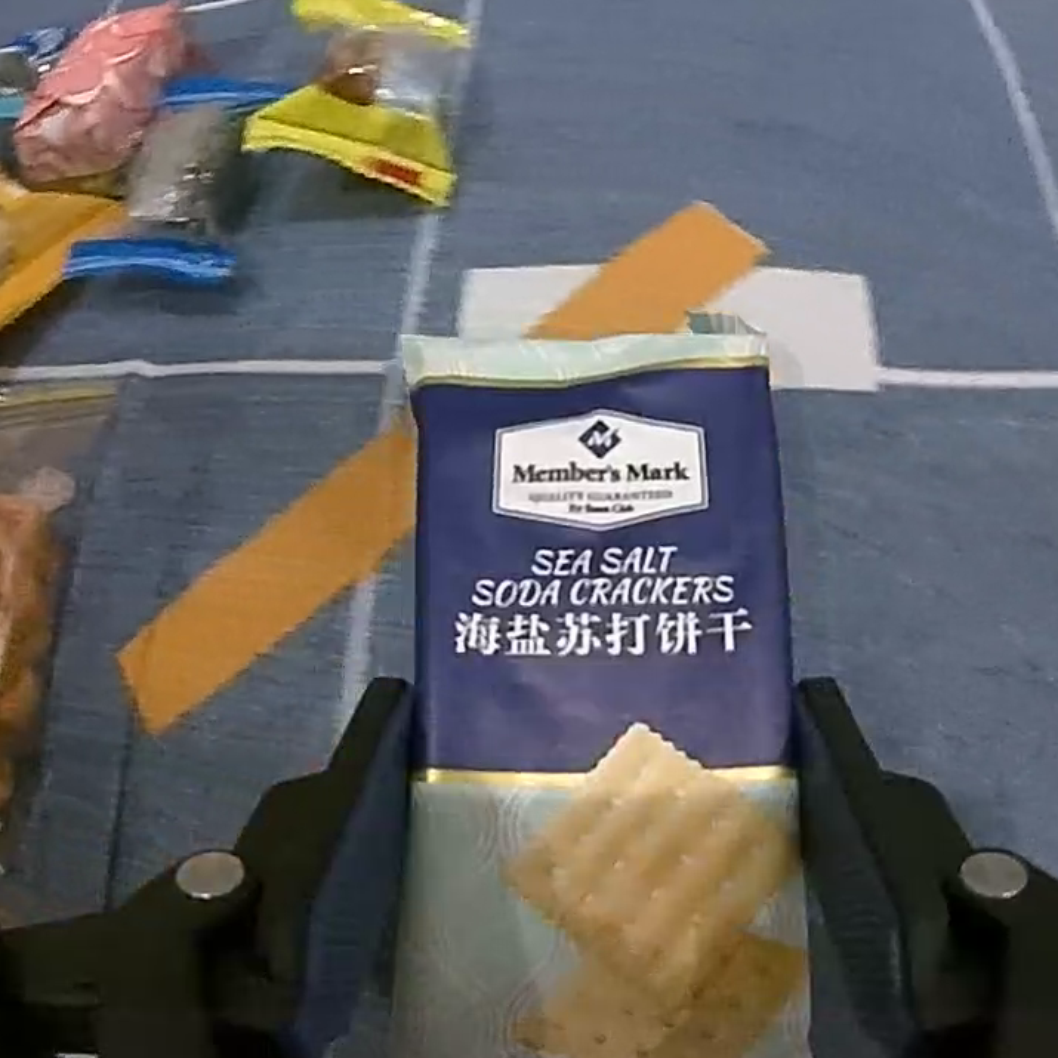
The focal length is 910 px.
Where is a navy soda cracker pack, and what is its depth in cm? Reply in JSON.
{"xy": [602, 887], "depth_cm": 10.0}
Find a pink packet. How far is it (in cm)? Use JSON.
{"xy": [85, 119], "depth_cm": 16.9}
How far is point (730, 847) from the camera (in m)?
0.101
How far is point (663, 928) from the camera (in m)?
0.098
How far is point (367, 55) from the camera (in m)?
0.165
